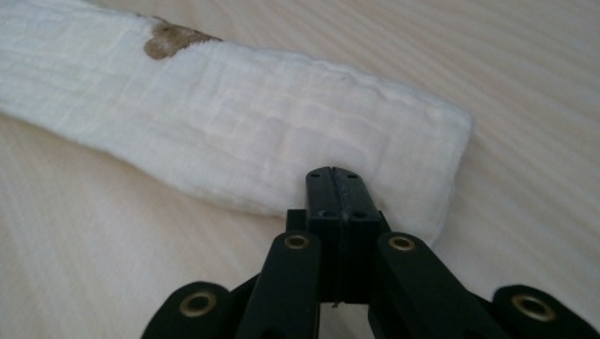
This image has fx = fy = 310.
Q: The cloth near 248,127 — depth? A rough figure will do.
A: About 110 mm from the camera.
Q: Depth estimate for the spot at 309,253, please. A rough figure will do.
A: Maybe 65 mm.
Q: How far into the scene is the spot at 286,91, counting from the camera? A rough figure will do.
A: Its depth is about 118 mm.
Q: Along the viewing direction, how far away is the spot at 33,254? A rough figure will do.
A: Approximately 118 mm.
Q: Does the spot at 122,273 sit beyond the 60 mm mark from the camera? Yes or no?
A: Yes.
